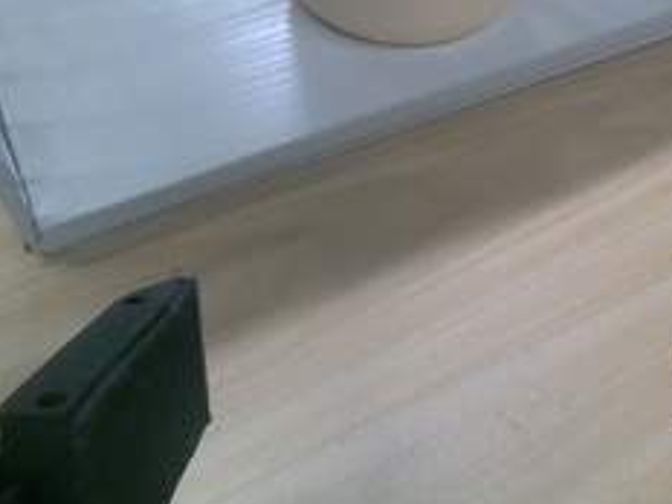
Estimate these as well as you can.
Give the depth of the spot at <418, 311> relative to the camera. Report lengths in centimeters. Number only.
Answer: 17.5
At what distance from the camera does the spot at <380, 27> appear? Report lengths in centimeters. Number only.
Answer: 21.0
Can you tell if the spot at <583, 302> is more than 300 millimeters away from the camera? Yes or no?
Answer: No.
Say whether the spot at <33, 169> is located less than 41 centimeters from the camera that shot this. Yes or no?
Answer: Yes.
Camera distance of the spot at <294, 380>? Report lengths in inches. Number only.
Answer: 6.4
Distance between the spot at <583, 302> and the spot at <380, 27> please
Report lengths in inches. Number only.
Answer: 4.3
